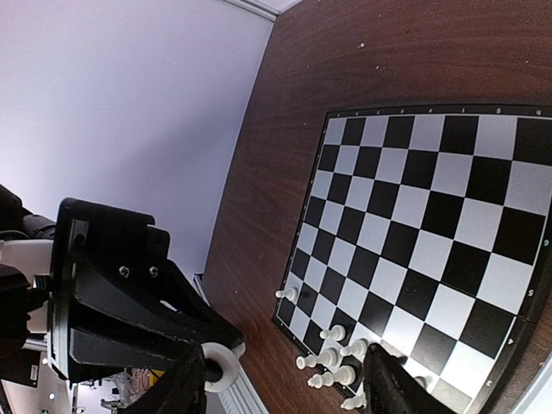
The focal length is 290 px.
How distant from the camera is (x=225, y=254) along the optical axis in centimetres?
59.1

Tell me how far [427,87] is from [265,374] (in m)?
0.423

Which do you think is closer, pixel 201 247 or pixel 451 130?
pixel 451 130

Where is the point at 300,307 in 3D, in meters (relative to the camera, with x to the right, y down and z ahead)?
(0.023, 0.118, 0.322)

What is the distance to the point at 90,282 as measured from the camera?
0.106 meters

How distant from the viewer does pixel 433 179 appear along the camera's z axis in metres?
0.207

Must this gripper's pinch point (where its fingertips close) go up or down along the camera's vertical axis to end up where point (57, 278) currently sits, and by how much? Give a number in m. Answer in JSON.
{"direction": "up", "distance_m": 0.017}

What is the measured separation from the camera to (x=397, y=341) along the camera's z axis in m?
0.204

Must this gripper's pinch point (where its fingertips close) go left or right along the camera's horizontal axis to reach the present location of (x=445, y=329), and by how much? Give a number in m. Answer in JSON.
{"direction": "right", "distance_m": 0.115}

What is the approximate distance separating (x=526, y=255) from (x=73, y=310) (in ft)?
0.824

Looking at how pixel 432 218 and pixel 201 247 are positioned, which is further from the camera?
pixel 201 247

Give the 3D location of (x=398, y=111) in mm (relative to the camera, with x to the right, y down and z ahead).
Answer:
(109, -86, 249)

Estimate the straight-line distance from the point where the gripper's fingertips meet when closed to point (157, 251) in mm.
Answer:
107

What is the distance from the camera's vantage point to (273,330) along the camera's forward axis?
38.8 centimetres

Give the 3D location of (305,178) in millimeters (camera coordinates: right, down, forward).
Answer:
(34, -34, 391)

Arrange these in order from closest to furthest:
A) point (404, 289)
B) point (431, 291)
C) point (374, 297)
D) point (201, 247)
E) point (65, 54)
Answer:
1. point (431, 291)
2. point (404, 289)
3. point (374, 297)
4. point (65, 54)
5. point (201, 247)

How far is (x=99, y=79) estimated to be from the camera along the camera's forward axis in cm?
52.6

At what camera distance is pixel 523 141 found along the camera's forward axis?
14.5 centimetres

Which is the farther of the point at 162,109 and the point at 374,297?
the point at 162,109

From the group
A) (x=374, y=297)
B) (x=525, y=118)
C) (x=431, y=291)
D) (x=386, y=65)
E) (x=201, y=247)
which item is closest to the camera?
(x=525, y=118)

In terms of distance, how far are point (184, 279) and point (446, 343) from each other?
0.180m

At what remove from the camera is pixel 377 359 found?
80 millimetres

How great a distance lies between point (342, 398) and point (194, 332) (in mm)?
235

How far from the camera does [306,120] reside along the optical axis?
41.7cm

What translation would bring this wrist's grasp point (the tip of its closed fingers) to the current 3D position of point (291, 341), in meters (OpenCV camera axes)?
(0.012, 0.109, 0.231)

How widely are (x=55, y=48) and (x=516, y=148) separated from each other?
0.793 meters

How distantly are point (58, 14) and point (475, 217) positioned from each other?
2.700ft
